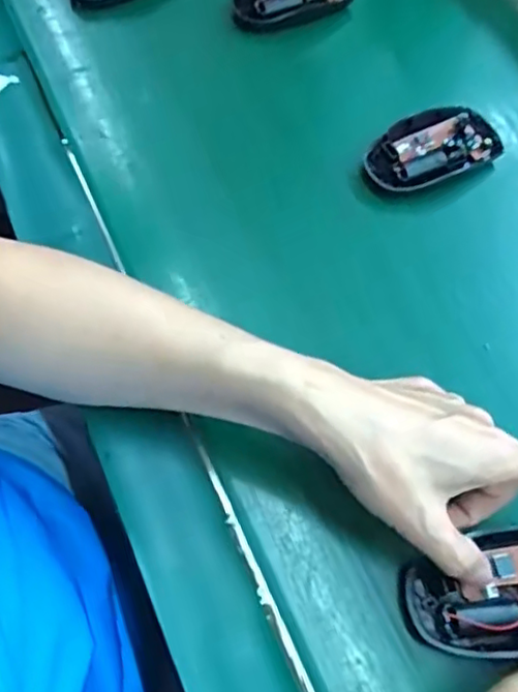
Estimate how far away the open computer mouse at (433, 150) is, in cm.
47.5
